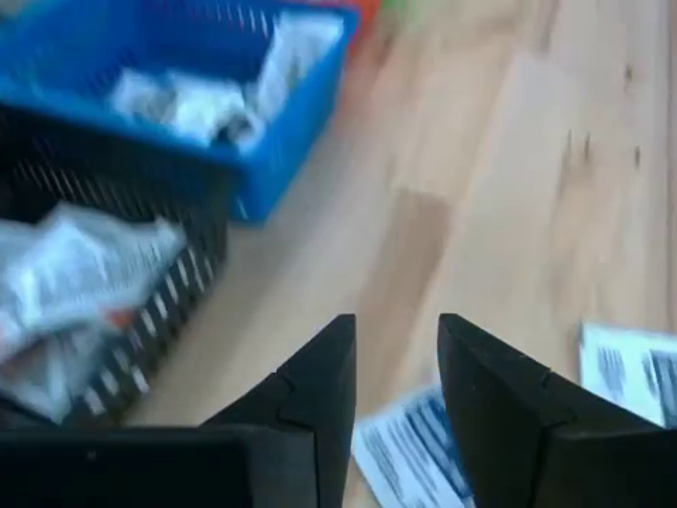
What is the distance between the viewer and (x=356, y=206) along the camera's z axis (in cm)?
22.8

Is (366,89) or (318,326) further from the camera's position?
(366,89)

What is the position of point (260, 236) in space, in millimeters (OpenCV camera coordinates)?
(-37, -8, 219)

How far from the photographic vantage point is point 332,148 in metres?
0.251

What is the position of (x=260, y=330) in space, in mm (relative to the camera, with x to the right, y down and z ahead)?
(-32, 32, 191)

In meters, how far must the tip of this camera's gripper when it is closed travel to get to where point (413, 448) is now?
0.073

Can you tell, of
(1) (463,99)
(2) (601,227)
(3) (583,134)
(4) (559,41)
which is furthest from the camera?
(4) (559,41)

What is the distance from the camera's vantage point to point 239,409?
0.206ft

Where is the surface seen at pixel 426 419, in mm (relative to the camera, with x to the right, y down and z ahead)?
(33, 61, 167)

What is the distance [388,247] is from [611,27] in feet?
0.830

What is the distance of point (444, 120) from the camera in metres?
0.263

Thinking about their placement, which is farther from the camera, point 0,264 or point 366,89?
point 366,89

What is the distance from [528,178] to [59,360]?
0.225m

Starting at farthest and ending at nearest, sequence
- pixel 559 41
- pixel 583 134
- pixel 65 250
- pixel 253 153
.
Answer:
pixel 559 41, pixel 583 134, pixel 65 250, pixel 253 153

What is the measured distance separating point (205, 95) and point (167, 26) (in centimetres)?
6.8

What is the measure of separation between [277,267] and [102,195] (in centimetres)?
9.0

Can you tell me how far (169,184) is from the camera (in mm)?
195

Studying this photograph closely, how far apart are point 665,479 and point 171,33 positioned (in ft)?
1.002

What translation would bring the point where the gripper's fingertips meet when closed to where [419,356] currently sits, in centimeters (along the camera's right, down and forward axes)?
(1.8, 2.1, 7.4)

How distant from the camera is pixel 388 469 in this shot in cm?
15.8

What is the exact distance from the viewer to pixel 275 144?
18.4 cm

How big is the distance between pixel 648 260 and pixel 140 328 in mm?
215

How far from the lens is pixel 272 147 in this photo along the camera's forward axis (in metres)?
0.181

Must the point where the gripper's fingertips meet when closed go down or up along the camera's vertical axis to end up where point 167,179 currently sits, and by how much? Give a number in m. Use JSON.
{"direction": "up", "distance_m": 0.051}

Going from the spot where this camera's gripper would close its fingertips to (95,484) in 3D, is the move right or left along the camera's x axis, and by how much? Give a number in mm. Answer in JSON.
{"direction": "left", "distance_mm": 34}

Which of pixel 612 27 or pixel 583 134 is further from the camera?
pixel 612 27

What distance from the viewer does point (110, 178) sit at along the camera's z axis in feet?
0.677
